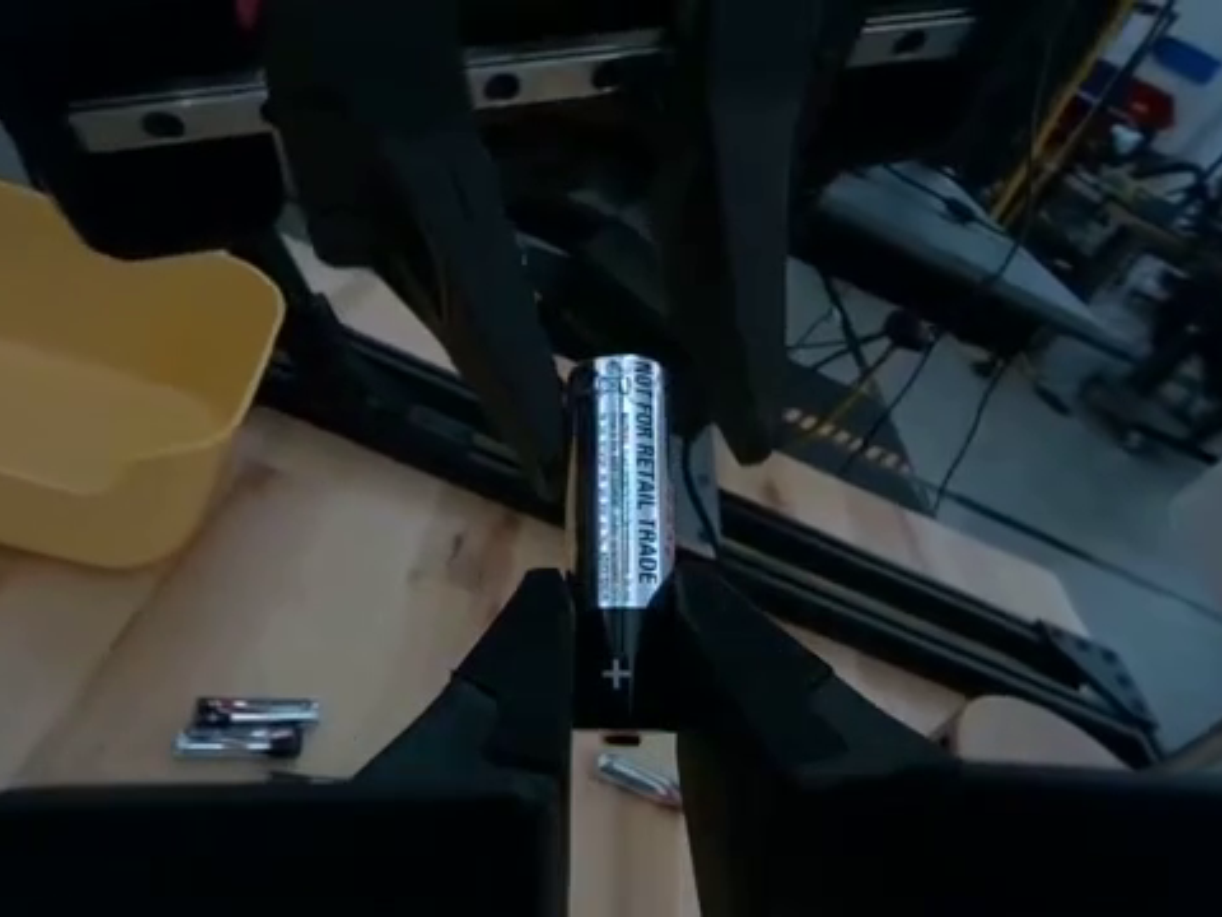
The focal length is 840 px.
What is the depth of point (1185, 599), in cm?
281.3
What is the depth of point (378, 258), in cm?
15.8
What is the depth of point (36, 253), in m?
0.37
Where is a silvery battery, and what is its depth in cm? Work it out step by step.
Pixel: (622, 508)
Endpoints: (621, 357), (621, 686)
Apparent span = 686 - 357 = 329 px
Actual span: about 4.3 cm
Depth = focal length * actual span / apparent span = 840 * 4.3 / 329 = 11.0 cm
